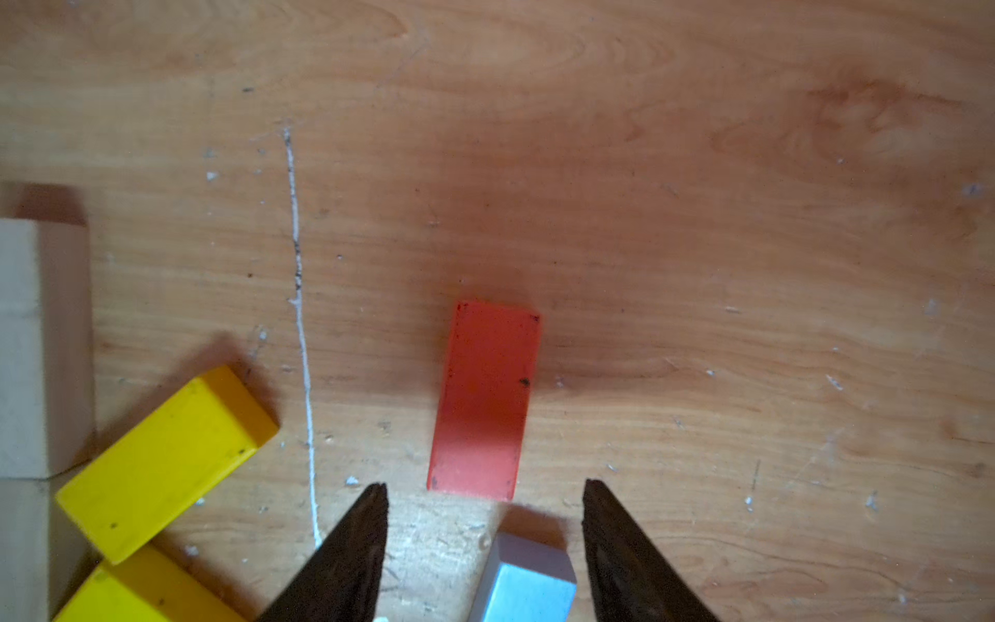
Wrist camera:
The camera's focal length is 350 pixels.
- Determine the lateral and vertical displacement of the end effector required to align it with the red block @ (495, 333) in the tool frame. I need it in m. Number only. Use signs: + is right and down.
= [0.002, -0.029]
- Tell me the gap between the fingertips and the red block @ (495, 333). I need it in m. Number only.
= 0.046
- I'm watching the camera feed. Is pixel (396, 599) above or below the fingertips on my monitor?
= below
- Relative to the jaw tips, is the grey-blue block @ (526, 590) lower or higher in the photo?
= lower
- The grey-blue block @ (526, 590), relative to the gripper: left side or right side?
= right
